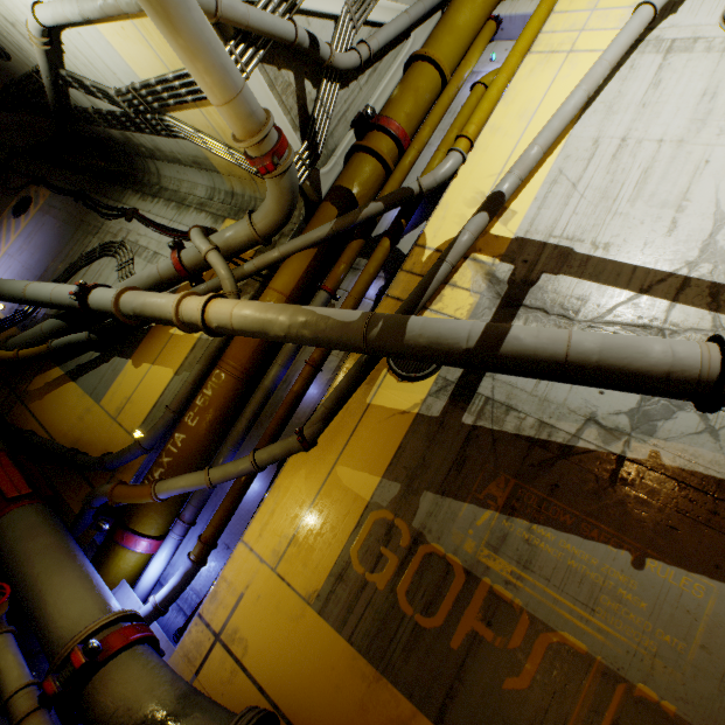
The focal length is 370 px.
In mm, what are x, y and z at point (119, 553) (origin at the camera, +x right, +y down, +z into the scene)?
(-3585, 2826, 5439)

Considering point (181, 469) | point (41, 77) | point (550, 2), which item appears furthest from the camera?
point (41, 77)

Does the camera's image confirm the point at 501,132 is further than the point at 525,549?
Yes

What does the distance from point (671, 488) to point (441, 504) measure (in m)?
2.24

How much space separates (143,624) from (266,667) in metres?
1.53

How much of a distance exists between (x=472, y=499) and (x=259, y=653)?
3.15 m

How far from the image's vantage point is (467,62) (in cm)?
700

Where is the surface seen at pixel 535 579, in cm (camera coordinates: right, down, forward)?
(174, 219, 377)

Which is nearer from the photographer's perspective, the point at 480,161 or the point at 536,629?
the point at 536,629

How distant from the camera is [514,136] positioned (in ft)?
19.4

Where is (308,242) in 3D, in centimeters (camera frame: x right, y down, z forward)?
(-89, -199, 619)

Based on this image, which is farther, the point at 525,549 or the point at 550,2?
the point at 550,2

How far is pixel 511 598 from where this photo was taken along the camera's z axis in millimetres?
3776

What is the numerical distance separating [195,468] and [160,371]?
6.96ft

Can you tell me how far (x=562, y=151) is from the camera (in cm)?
551

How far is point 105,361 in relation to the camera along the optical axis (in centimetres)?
753

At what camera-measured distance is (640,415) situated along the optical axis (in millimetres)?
3971

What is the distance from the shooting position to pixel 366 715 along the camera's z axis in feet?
12.6

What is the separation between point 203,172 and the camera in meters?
8.12

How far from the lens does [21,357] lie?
7195 millimetres

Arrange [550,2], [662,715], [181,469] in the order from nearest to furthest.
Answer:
[662,715] → [181,469] → [550,2]

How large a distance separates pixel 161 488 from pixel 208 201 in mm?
6244

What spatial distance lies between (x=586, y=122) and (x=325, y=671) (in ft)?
26.3
